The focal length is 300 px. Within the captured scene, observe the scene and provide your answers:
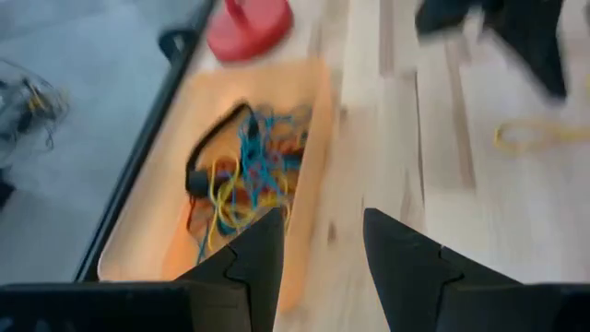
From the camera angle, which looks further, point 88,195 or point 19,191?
point 19,191

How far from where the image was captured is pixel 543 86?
0.20 meters

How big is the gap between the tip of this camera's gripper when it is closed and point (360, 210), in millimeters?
186

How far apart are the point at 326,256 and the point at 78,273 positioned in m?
0.29

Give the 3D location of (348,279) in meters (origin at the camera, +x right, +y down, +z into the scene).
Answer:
(0.044, 0.097, 0.261)

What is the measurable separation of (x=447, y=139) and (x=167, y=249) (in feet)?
1.06

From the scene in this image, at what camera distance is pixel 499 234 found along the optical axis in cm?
23.9

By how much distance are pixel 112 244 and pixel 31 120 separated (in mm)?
3032

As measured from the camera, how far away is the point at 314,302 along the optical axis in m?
0.26

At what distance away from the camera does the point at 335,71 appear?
1.280ft

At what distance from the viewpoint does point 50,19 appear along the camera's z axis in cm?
342.8

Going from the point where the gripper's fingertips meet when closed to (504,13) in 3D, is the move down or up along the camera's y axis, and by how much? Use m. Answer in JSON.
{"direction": "up", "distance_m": 0.118}

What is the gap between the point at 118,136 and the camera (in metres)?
1.97

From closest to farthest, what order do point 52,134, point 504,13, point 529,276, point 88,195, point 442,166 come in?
1. point 504,13
2. point 529,276
3. point 442,166
4. point 88,195
5. point 52,134

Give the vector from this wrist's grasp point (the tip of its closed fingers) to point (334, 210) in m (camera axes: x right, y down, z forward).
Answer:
(0.026, 0.022, 0.187)

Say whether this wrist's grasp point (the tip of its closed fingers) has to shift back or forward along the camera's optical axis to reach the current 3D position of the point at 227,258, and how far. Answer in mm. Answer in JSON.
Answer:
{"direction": "back", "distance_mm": 42}

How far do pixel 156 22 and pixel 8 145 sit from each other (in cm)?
156.5

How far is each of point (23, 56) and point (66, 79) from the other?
3.649 feet

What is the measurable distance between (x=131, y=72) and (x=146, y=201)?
2403mm

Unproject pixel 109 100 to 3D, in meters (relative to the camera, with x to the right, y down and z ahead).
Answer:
(-1.412, -0.508, 2.218)

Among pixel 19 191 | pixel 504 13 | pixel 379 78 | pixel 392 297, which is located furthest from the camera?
pixel 19 191

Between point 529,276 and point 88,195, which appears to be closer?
point 529,276

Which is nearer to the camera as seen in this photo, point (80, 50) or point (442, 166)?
point (442, 166)

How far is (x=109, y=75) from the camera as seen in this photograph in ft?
7.90

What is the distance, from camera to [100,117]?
2.16 metres

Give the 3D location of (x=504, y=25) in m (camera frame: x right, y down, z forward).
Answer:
(0.141, -0.098, 0.202)

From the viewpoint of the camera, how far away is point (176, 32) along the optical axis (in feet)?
1.70
